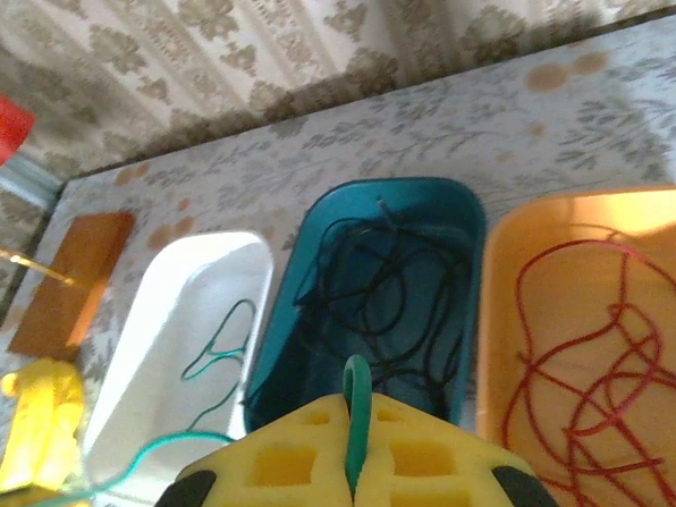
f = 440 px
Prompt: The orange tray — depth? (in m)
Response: 0.304 m from the camera.

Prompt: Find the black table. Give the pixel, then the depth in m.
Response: I don't see a black table.

